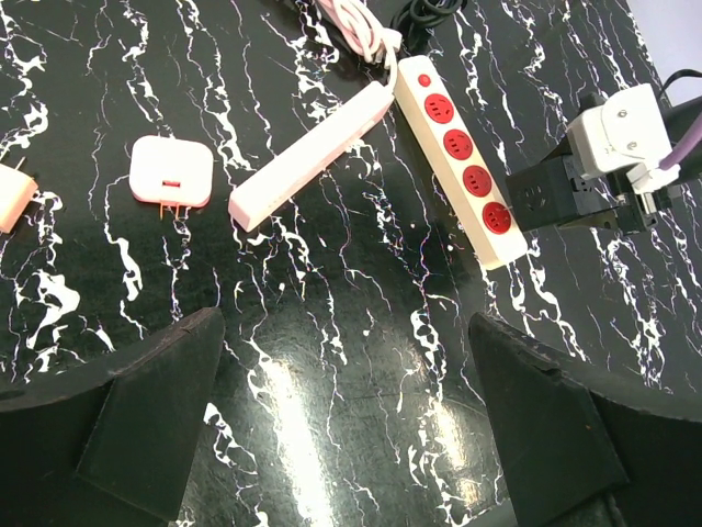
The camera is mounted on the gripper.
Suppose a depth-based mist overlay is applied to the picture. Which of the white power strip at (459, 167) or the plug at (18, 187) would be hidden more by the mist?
the white power strip
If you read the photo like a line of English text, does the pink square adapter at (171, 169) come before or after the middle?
before
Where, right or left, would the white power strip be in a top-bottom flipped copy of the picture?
right
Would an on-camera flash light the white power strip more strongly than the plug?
no
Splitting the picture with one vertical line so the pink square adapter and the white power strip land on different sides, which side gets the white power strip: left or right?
right
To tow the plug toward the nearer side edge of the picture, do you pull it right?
no
